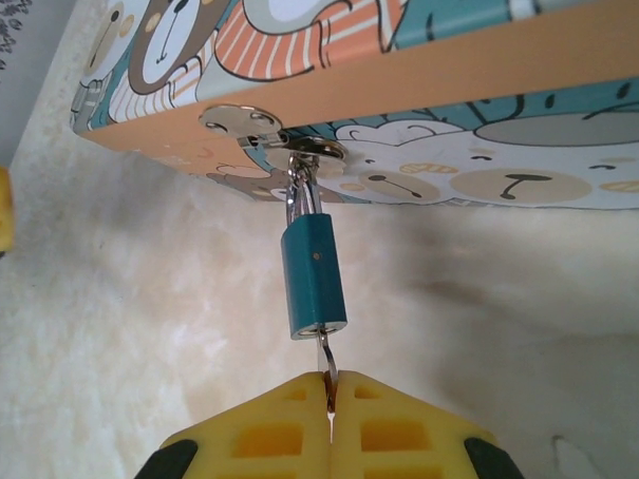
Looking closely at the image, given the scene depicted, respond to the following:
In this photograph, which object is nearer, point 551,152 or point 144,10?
point 551,152

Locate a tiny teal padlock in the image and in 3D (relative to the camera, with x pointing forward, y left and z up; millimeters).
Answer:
(314, 276), at (86, 1, -8)

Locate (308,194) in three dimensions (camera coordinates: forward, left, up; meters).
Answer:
(0.095, 0.002, 0.010)

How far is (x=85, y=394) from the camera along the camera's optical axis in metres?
0.239

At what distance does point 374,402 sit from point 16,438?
32.2cm

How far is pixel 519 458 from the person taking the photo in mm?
93

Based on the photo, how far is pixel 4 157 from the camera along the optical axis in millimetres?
586

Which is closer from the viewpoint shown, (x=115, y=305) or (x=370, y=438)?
(x=370, y=438)

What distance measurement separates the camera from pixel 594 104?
0.056 metres

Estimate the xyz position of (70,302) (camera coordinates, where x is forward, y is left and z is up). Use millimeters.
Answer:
(289, 174, -44)

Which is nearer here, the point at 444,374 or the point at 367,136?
the point at 367,136

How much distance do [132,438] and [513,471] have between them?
191 millimetres

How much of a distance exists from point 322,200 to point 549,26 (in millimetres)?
111

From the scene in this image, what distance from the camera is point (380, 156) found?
0.305 ft

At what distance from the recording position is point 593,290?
93 mm

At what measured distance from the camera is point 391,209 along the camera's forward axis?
0.134 metres

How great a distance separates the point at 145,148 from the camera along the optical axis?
0.413ft

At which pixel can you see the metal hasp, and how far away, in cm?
[303,147], 9.2 cm

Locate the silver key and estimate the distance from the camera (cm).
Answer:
(326, 351), 9.1 cm

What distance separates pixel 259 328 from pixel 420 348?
0.068 meters
